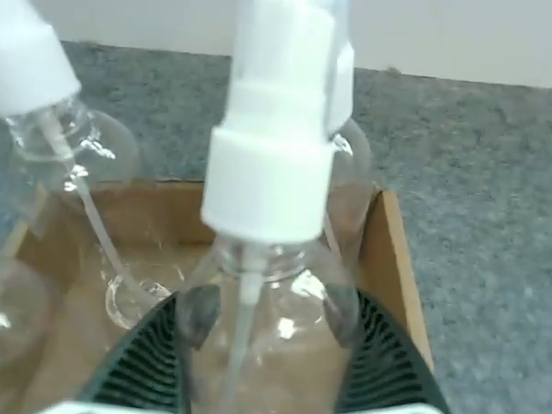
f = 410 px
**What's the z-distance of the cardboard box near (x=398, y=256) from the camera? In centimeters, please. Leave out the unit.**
15.6

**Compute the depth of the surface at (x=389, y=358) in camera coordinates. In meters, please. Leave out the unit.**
0.085

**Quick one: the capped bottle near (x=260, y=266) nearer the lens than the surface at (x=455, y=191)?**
yes

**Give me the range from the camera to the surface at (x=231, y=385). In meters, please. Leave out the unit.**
0.084

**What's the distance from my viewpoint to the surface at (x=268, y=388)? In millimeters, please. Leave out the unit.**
83

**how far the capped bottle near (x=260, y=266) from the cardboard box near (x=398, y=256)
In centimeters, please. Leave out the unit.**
9.3

